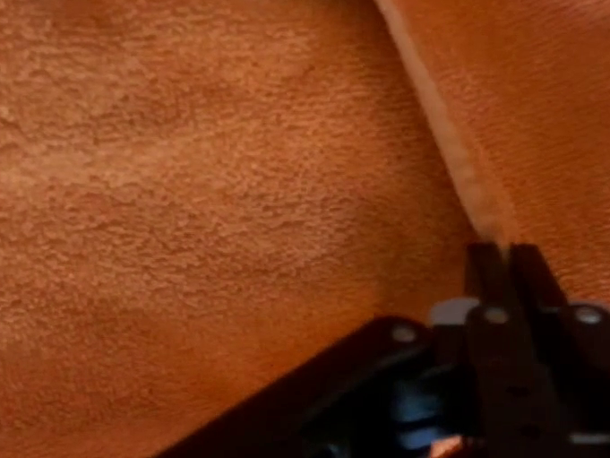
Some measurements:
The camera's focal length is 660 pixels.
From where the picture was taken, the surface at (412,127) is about 17 cm away.
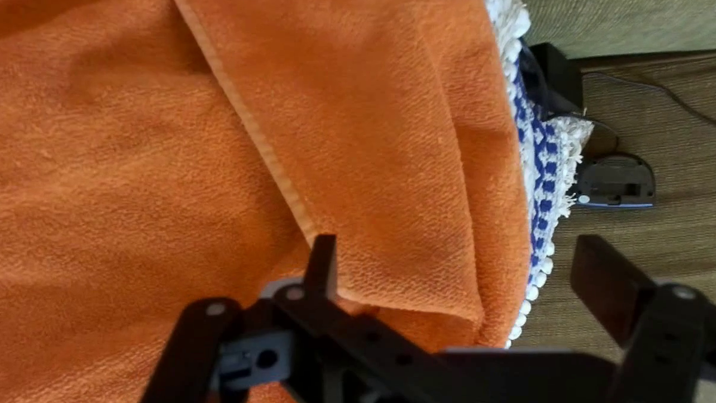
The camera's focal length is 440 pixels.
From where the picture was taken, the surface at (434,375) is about 8 cm away.
